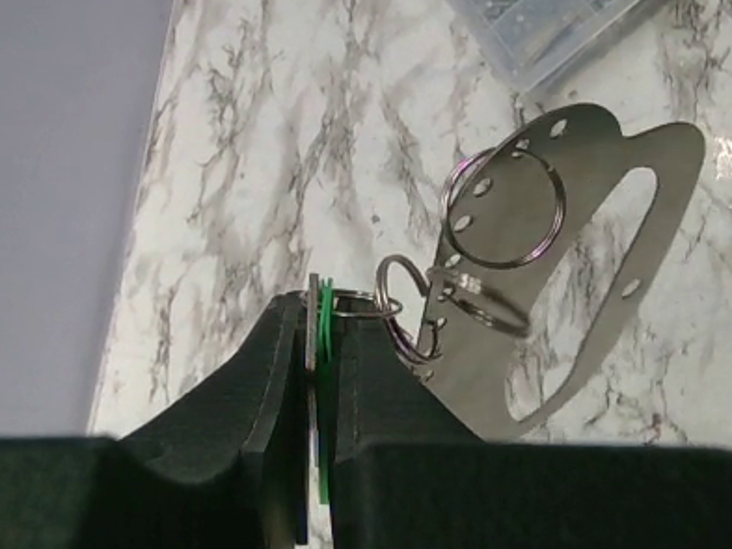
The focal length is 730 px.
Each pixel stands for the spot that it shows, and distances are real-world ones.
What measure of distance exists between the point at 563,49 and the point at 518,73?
33 millimetres

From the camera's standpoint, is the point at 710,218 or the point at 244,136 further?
the point at 244,136

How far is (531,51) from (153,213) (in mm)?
396

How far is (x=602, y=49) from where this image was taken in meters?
0.470

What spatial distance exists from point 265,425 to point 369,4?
56.1 centimetres

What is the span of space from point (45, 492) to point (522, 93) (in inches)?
19.65

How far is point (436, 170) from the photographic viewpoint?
52.6 centimetres

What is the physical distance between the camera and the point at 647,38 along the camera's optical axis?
455mm

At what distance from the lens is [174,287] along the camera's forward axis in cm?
66.3

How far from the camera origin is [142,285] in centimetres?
68.9

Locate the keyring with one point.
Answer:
[500, 311]

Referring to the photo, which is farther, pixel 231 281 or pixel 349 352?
pixel 231 281

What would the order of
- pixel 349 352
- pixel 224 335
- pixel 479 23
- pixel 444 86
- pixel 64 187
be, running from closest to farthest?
pixel 349 352
pixel 479 23
pixel 444 86
pixel 224 335
pixel 64 187

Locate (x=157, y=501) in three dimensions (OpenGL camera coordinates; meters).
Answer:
(-0.013, -0.014, -0.045)

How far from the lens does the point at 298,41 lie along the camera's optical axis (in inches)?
24.76

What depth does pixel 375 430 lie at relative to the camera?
0.081m

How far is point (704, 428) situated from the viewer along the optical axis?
1.323ft

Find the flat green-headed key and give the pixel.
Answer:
(326,360)

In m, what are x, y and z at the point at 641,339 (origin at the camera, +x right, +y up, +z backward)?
(0.161, -0.037, -0.429)
